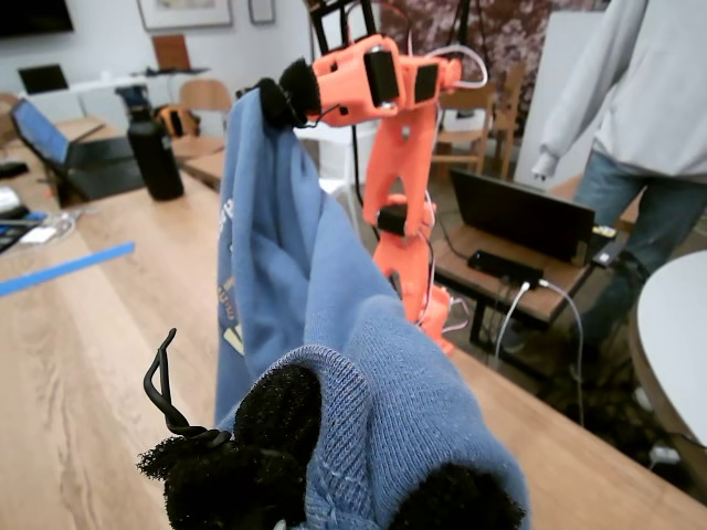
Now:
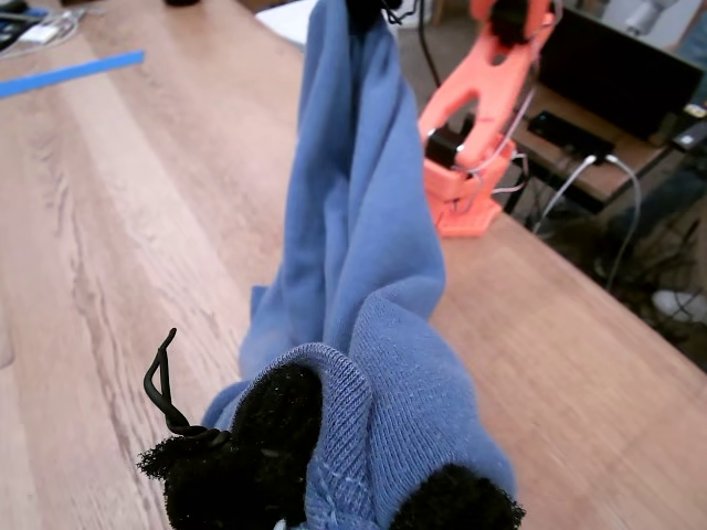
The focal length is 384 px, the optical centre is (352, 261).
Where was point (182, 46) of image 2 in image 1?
[167, 234]
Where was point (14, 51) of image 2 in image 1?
[15, 252]
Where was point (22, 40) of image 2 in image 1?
[23, 242]
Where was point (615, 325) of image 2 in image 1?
[573, 445]
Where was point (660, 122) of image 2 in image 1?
[575, 247]
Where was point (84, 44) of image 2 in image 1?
[80, 241]
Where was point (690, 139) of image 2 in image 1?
[607, 256]
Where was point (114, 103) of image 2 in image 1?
[105, 291]
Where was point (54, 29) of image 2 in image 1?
[53, 230]
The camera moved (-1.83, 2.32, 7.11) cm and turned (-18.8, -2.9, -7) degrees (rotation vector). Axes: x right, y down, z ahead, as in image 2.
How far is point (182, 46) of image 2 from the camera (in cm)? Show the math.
Same point in image 1: (167, 234)
Lens distortion: small
With the camera's turn undone = (167, 234) rotated by (18.8, 2.9, 7) degrees = (188, 78)
Shift in y = 78 − 46 = 32 px
Pixels from centre = 78 − 261 = -183 px
Depth = (focal length × move down − pixels from centre × move ahead) / shift = (384 × 2.32 − (-183) × 7.11) / 32 = (890.88 − (-1301.13)) / 32 = 2192.01 / 32 = 68.5 cm
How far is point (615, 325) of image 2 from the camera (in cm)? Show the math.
Same point in image 1: (573, 445)
Lens distortion: small
With the camera's turn undone = (573, 445) rotated by (18.8, 2.9, 7) degrees = (560, 334)
Shift in x = 560 − 615 = -55 px
Pixels from centre = 560 − 352 = 208 px
Depth = (focal length × move right − pixels from centre × move ahead) / shift = (384 × (-1.83) − 208 × 7.11) / (-55) = (-702.72 − 1478.88) / (-55) = -2181.6 / (-55) = 39.7 cm
